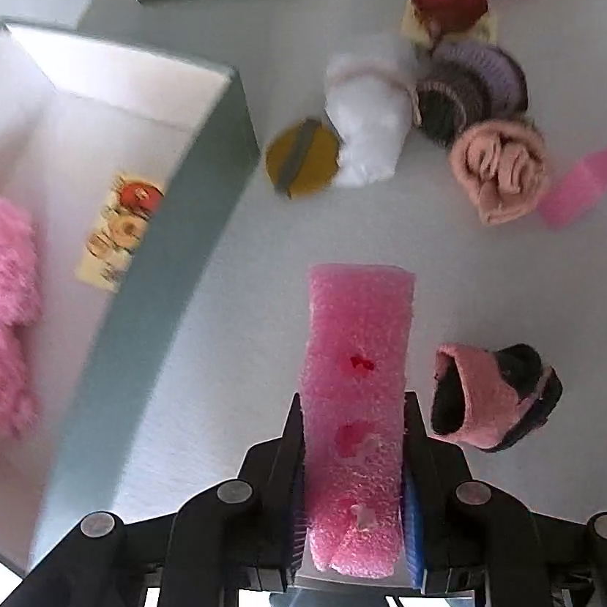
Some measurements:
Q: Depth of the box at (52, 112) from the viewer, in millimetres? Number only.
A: 311
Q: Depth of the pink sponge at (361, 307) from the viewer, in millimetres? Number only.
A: 112
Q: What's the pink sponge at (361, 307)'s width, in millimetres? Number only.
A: 22
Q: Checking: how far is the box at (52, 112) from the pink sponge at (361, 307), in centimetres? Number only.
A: 37.1
